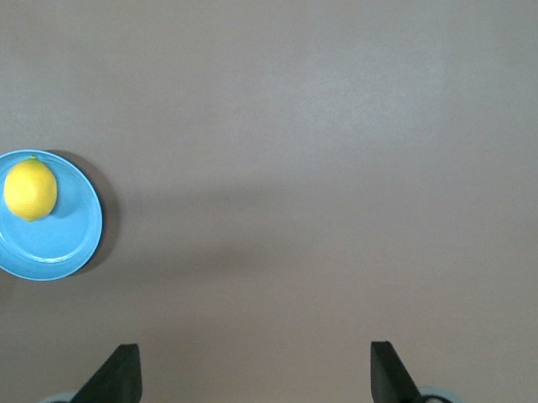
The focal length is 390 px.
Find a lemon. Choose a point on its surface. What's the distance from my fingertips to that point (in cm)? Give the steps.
Where the fingertips would meet: at (256, 347), depth ≈ 16.4 cm
Lemon: at (31, 188), depth ≈ 53.1 cm
Ahead = object depth - fingertip depth = 53.1 - 16.4 = 36.7 cm
Right of the fingertips ≈ -33.3 cm
Down from the fingertips ≈ -8.3 cm
Total distance = √(ahead² + right² + down²) = √(36.7² + (-33.3)² + (-8.3)²) = 50.2 cm
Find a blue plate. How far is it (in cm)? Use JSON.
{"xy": [62, 247], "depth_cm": 59.2}
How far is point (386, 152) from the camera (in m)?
0.58
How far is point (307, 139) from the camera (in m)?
0.57
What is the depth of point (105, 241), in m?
0.60
